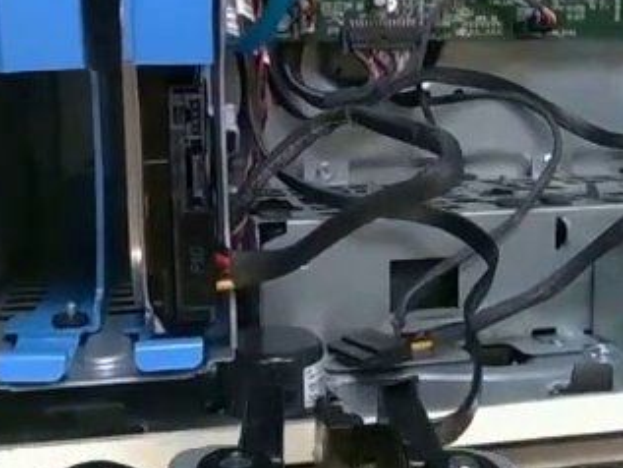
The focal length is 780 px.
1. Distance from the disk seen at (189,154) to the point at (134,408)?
62 mm.
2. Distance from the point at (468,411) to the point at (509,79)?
202 mm.
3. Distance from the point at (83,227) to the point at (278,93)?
97 mm.
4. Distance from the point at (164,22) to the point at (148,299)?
67 mm.
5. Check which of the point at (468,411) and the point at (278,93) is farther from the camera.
The point at (278,93).
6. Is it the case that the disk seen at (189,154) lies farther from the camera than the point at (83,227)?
No.
